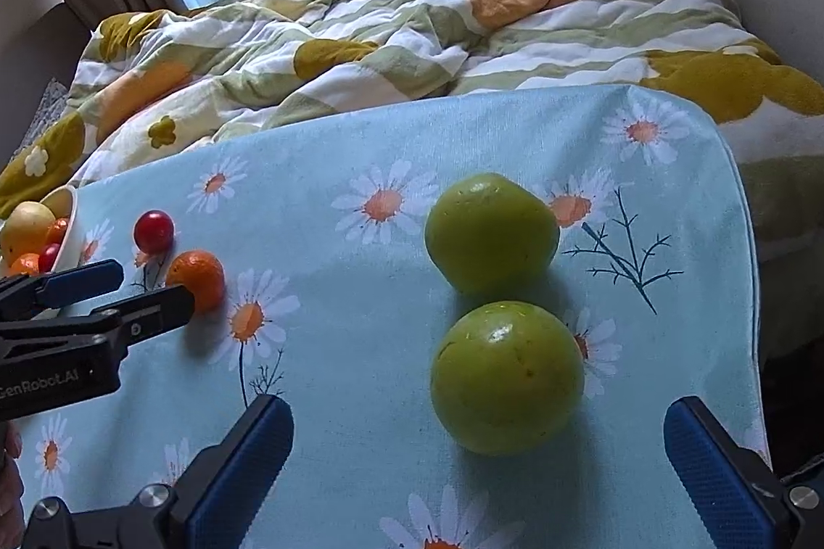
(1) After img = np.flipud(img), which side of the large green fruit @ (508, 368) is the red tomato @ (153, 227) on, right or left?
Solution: Left
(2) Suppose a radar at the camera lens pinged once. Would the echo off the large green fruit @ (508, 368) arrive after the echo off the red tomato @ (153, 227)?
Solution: No
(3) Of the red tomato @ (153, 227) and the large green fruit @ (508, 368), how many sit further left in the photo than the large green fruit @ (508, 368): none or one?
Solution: One
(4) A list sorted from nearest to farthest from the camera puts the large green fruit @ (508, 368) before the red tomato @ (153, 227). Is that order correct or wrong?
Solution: Correct
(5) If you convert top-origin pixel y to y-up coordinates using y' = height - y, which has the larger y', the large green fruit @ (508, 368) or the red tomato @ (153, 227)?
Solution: The red tomato
